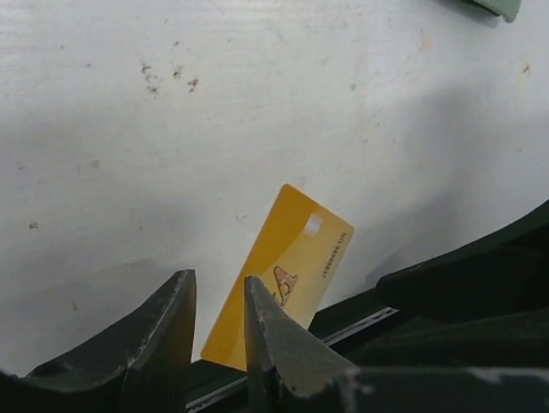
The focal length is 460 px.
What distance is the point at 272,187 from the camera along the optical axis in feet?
0.66

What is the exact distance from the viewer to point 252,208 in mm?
197

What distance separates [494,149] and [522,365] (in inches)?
6.54

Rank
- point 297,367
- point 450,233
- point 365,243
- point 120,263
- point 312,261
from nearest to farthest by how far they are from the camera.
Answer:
1. point 297,367
2. point 120,263
3. point 312,261
4. point 365,243
5. point 450,233

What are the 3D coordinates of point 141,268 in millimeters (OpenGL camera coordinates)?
(-51, -24, -171)

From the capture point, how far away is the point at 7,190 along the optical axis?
0.14 m

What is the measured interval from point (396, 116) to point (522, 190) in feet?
0.48

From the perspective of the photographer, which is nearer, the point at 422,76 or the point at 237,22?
the point at 237,22

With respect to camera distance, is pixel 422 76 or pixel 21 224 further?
pixel 422 76

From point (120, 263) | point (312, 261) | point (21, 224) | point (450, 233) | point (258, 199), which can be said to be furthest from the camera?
point (450, 233)

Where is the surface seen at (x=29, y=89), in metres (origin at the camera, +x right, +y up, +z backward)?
(-0.076, 0.036, -0.138)

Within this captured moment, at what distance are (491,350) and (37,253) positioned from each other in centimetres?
16.4

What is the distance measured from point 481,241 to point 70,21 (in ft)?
0.65

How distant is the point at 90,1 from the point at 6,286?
0.315 ft

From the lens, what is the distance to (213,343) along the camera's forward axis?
19.7 centimetres

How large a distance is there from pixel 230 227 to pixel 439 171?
139 mm

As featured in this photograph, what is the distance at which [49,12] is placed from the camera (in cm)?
13.8

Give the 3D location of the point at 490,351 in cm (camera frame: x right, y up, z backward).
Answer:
(7.8, -5.3, -17.1)

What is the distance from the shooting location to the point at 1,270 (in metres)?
0.14

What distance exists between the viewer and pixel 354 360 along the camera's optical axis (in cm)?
25.5

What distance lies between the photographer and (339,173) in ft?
0.73

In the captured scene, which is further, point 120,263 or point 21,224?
point 120,263

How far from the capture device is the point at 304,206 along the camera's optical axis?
0.702ft
